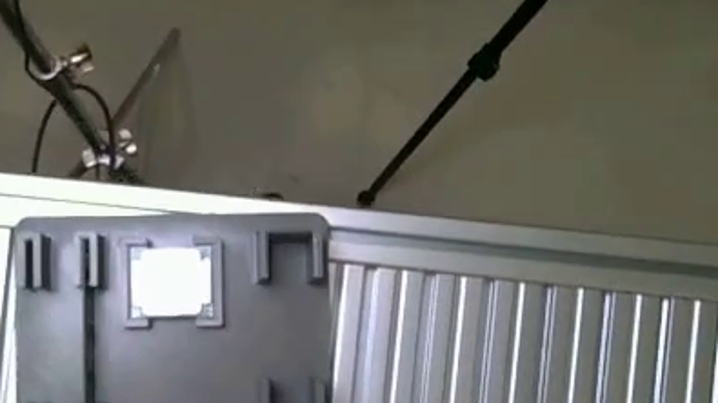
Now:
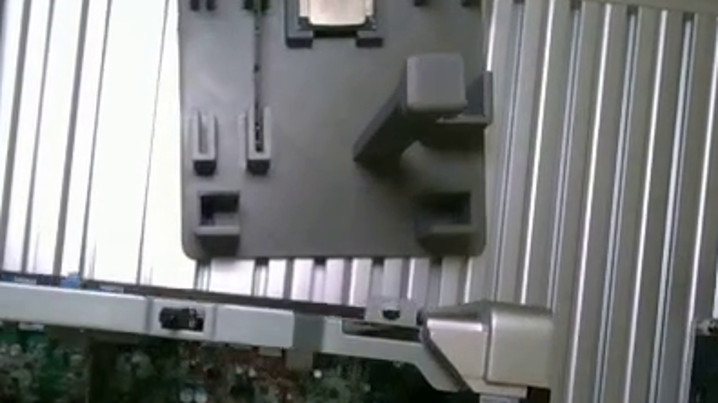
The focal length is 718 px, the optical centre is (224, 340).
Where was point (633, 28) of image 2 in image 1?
[489, 299]
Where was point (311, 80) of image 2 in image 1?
[151, 364]
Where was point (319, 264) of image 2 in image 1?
out of view
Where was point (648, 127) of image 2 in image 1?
out of view
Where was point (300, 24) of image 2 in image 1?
[136, 312]
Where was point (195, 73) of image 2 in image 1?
[31, 359]
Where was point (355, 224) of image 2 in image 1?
out of view
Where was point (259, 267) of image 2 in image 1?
out of view
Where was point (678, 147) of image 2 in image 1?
out of view
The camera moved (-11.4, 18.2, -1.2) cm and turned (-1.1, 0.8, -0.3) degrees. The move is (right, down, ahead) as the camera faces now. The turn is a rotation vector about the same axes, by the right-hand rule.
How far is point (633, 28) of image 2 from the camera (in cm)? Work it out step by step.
Match in image 1: (489, 299)
Lens distortion: small
With the camera's turn undone = (489, 299) rotated by (1.1, -0.8, 0.3) degrees = (478, 287)
Parallax in y = 287 - 28 = 259 px
Pixels from centre = 287 - 340 = -53 px
Depth = (focal length * move down - pixels from centre * move ahead) / parallax = (718 * 18.2 - (-53) * (-1.2)) / 259 = (13067.6 - 63.6) / 259 = 13004 / 259 = 50.2 cm
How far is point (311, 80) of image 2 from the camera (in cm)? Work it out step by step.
Match in image 1: (151, 364)
Lens distortion: small
With the camera's turn undone = (151, 364) rotated by (1.1, -0.8, 0.3) degrees = (141, 350)
Parallax in y = 350 - 80 = 270 px
Pixels from centre = 350 - 340 = 10 px
Depth = (focal length * move down - pixels from centre * move ahead) / parallax = (718 * 18.2 - 10 * (-1.2)) / 270 = (13067.6 - (-12)) / 270 = 13079.6 / 270 = 48.4 cm
